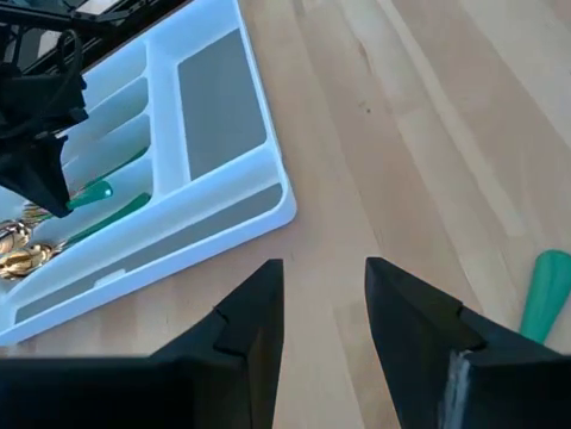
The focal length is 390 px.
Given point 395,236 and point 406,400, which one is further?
point 395,236

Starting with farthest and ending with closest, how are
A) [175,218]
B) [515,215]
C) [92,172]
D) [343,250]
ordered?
[92,172] → [175,218] → [343,250] → [515,215]

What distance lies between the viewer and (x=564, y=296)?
23.0cm

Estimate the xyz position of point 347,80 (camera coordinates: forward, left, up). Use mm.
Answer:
(384, -62, 133)

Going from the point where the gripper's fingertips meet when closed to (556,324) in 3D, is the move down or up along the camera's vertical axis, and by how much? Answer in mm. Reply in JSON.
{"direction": "down", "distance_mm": 47}

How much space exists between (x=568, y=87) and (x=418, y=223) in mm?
150

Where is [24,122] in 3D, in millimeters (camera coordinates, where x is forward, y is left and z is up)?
(325, 221, 78)

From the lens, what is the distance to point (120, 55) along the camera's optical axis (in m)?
0.475

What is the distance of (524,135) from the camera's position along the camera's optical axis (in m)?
0.284

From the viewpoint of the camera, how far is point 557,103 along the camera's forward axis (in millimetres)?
283

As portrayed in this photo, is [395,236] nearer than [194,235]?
Yes

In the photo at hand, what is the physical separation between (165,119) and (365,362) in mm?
321

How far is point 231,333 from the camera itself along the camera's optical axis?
0.064m

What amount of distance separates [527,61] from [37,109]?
1.351ft

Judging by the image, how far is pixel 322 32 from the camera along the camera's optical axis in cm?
43.1

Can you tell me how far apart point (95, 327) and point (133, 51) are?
32.5 cm

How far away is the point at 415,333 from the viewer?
7.4 centimetres

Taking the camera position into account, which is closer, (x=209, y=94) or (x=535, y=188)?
(x=535, y=188)

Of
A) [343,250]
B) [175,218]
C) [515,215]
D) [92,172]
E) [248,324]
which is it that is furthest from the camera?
[92,172]

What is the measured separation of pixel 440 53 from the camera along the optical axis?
0.349 m

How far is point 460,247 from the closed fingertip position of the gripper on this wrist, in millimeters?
197

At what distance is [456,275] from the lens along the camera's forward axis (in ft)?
0.866

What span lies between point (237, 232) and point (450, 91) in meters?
0.216

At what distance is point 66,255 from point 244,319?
1.239 feet

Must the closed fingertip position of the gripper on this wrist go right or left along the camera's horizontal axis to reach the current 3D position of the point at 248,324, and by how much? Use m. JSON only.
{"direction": "left", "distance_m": 0.018}

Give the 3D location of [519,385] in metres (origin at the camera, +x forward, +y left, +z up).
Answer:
(0.047, -0.029, -0.021)

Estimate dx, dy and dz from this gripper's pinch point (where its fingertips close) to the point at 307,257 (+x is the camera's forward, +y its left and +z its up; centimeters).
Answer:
(21.1, -0.7, -1.7)
